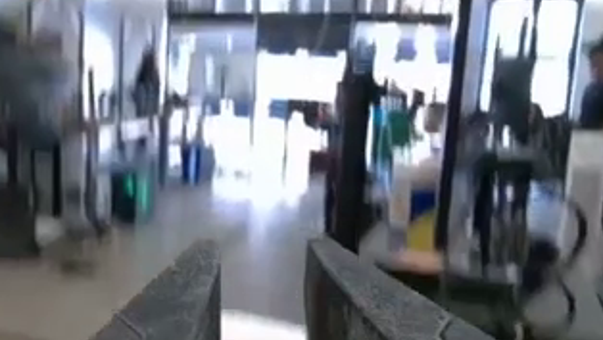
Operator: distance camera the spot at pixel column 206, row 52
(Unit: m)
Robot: 4.98 m
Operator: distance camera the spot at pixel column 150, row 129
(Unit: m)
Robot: 4.94 m
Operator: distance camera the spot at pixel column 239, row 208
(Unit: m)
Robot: 5.13 m
